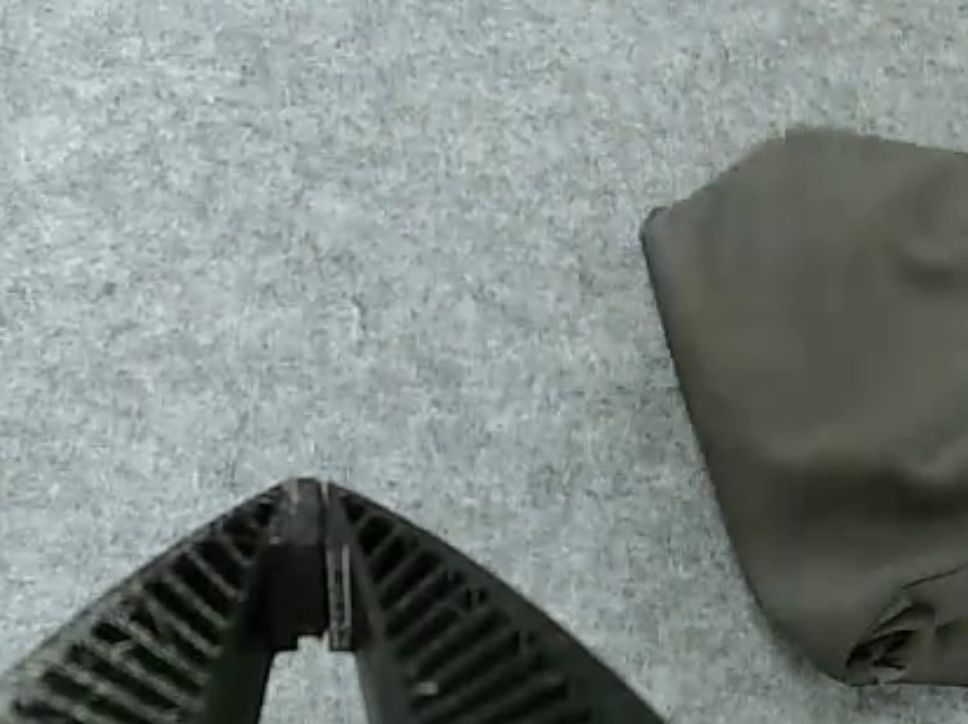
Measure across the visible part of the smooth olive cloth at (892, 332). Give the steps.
True size ≈ 16.7 cm
Opposite edges: (892, 144), (892, 680)
Size in the image = 680 - 144 = 536 px
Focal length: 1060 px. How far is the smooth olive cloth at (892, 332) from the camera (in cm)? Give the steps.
Depth = focal length × true size / size in the image = 1060 × 16.7 / 536 = 33.0 cm
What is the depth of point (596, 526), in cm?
32.9
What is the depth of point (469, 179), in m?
0.350
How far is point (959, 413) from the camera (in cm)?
32.4
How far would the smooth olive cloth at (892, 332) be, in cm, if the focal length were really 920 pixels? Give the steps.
Depth = focal length × true size / size in the image = 920 × 16.7 / 536 = 28.7 cm
